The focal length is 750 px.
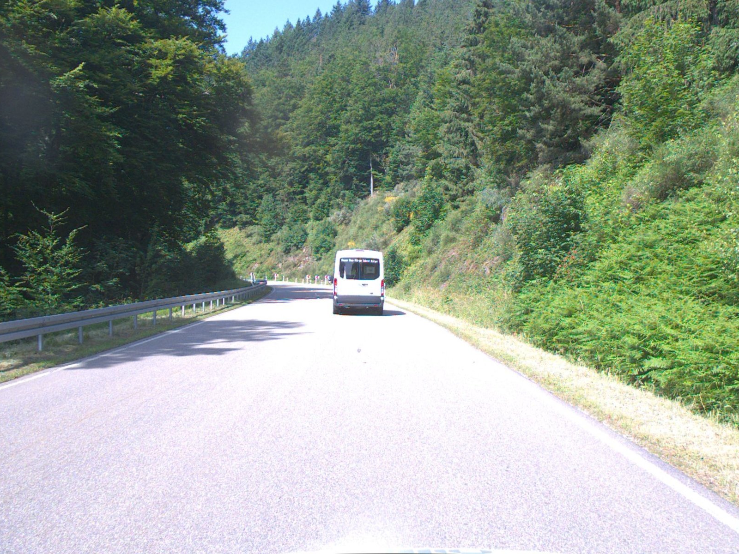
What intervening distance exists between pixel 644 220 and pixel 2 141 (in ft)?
95.4

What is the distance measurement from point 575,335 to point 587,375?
506cm

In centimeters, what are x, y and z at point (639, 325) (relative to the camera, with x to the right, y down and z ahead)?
(473, 80, 1292)

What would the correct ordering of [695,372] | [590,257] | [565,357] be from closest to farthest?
[695,372], [565,357], [590,257]

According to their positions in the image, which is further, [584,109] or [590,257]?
[584,109]

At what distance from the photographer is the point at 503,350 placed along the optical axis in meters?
15.5

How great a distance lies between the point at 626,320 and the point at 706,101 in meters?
19.4

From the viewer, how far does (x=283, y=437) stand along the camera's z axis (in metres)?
7.17

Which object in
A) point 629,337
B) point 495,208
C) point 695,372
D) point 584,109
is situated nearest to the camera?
point 695,372

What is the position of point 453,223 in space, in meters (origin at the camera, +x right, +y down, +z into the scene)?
(7.32, -4.43, 65.00)

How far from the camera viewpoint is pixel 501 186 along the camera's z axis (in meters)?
56.6

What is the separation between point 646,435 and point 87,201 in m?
40.7

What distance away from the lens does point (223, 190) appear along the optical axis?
48.7 meters

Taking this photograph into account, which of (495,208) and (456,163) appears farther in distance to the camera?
(456,163)

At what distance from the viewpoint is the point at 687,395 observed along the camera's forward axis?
10699 millimetres

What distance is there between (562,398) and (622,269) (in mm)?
9703

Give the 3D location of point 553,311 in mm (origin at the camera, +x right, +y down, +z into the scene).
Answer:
(4760, 858, 19146)

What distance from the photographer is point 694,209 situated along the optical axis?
17.8m

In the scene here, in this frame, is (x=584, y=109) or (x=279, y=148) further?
(x=279, y=148)

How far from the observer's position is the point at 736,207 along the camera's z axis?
11.9m

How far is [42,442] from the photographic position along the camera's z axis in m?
7.06

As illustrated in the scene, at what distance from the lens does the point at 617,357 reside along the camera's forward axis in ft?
43.7

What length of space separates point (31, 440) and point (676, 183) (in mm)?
17862
